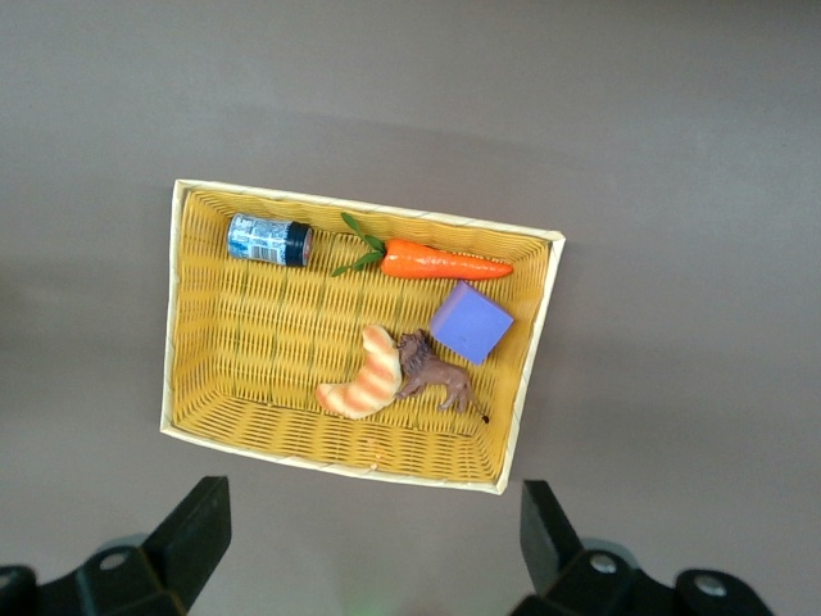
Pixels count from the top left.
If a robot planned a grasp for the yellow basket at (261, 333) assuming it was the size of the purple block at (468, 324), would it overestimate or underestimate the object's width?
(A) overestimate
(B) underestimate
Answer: B
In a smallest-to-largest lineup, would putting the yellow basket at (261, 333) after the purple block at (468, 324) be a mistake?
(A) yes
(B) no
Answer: B
